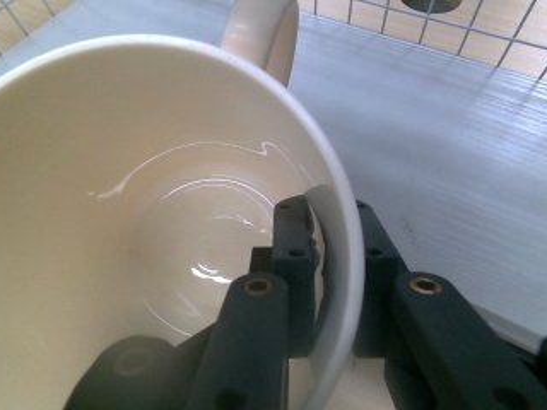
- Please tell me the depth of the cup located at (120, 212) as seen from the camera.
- 15.6 cm
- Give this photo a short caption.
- Gripper holding a cream mug
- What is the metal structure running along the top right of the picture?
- It is a thin wire grid or mesh.
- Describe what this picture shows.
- A black robotic gripper pinches the rim of a shiny cream-coloured mug above a pale grey surface, with wire mesh in the background.
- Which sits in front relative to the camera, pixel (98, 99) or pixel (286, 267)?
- pixel (286, 267)
